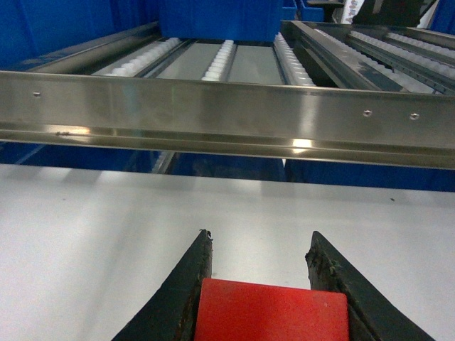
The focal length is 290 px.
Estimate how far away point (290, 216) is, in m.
0.424
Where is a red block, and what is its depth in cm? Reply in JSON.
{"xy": [237, 312], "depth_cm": 6.5}
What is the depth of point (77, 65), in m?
0.458
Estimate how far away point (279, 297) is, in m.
0.067
